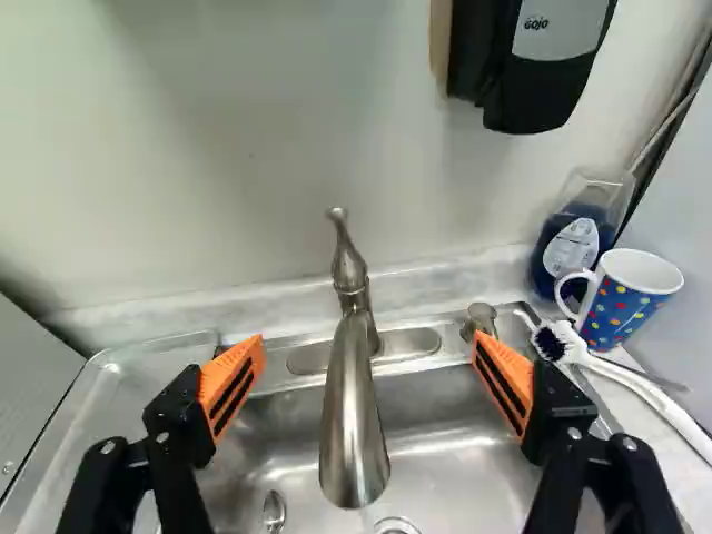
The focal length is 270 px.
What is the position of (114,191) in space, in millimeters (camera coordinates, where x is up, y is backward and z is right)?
(111, -337, -326)

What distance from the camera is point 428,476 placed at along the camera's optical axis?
1.568 ft

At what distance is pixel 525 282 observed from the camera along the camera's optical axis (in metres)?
0.497

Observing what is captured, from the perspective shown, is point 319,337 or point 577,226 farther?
point 319,337

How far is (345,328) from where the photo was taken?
0.800ft

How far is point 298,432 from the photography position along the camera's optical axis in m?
0.474

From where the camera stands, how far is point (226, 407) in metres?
0.135

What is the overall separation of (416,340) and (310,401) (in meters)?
0.201

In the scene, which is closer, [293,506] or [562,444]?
[562,444]

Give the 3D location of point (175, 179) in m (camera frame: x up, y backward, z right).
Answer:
(0.126, -0.338, -0.246)

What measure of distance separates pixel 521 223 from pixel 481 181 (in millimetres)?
119

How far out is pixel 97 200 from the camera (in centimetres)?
34.1

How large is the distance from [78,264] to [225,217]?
24.8cm

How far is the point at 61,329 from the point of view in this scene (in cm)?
43.9

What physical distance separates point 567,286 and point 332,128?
1.349ft

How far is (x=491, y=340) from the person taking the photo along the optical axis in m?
0.158

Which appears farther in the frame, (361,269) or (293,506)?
(293,506)
